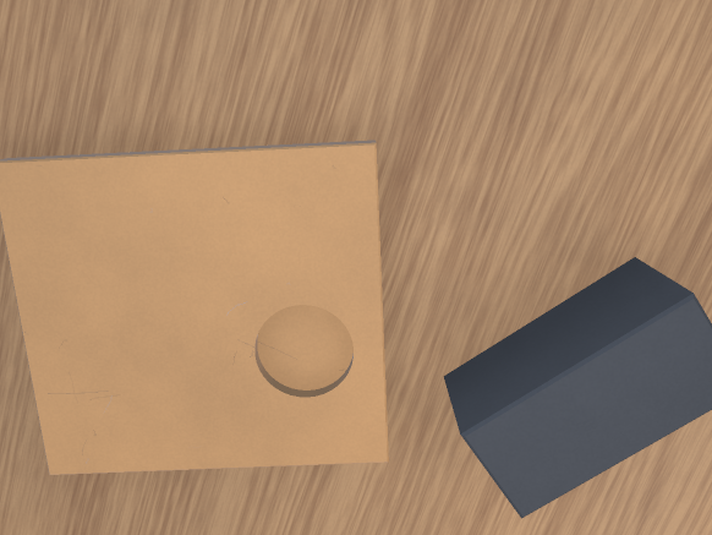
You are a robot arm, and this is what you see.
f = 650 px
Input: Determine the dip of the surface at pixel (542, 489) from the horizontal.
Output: 0°
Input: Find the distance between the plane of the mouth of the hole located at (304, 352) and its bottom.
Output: 4 mm
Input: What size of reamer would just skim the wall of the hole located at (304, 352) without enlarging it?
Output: 28 mm
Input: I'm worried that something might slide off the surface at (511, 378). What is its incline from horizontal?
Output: 90°
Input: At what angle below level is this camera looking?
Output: 75°
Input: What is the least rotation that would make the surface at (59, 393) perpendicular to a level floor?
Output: 90°
